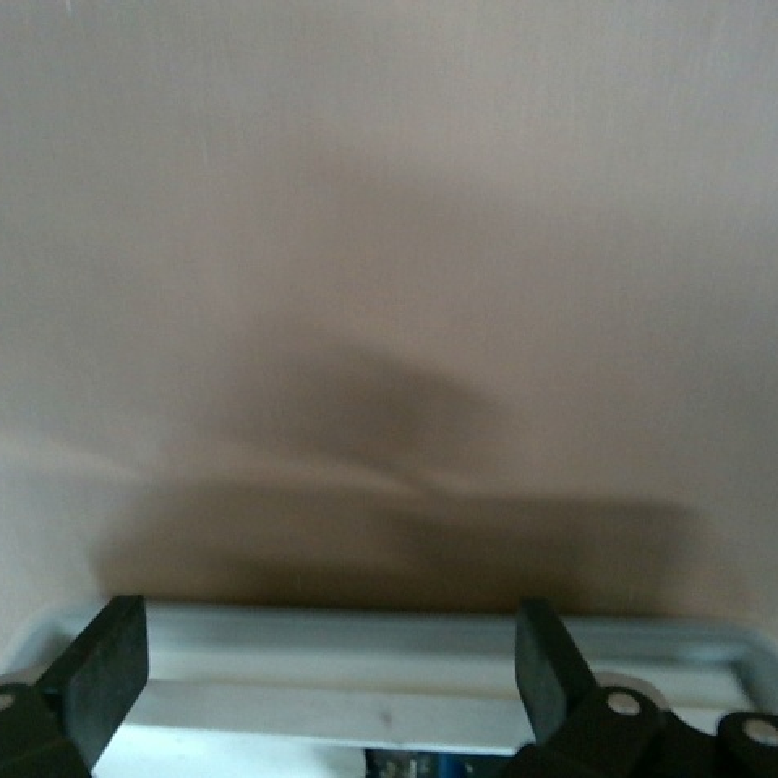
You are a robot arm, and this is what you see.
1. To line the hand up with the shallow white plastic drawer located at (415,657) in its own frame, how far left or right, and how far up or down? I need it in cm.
2.6 right, 3.9 down
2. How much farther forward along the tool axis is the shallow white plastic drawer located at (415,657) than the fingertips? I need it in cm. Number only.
6.2
